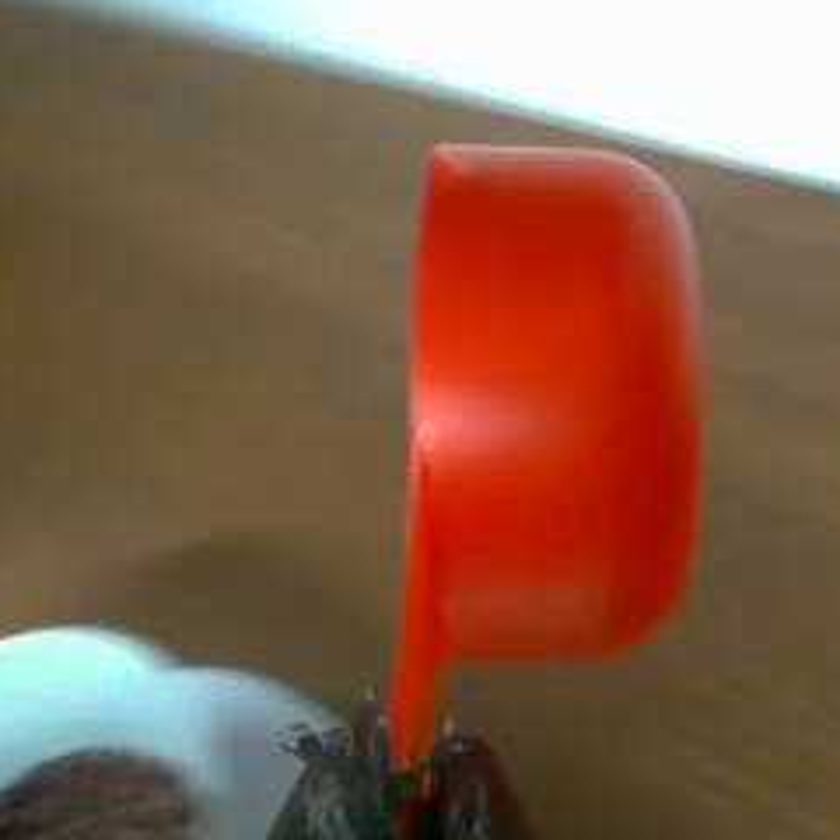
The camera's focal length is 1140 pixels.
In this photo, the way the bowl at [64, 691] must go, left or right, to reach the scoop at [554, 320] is right.
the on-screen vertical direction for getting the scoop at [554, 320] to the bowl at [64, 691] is down
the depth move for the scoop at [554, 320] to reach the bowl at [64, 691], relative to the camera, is farther
